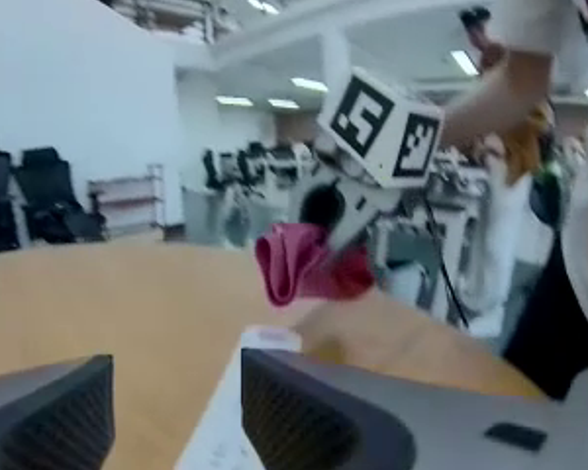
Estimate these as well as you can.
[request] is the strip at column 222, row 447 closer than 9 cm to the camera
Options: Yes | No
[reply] No
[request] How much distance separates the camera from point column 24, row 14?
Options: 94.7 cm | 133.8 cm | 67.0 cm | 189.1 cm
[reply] 133.8 cm
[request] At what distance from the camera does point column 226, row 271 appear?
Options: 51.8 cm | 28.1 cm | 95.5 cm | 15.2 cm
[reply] 51.8 cm
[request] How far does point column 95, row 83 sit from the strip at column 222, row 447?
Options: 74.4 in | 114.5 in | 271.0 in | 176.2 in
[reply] 114.5 in
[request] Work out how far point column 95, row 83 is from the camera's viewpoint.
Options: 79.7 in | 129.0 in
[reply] 79.7 in
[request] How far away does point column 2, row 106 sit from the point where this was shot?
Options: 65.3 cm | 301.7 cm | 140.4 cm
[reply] 140.4 cm
